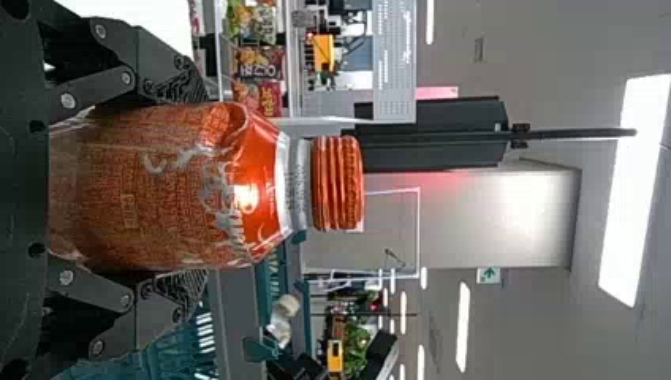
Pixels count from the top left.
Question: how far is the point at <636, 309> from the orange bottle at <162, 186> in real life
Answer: Approximately 2.56 m.

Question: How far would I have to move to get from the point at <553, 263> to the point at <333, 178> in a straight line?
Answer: Just about 2.85 m.

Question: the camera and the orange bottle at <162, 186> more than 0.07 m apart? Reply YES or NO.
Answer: YES

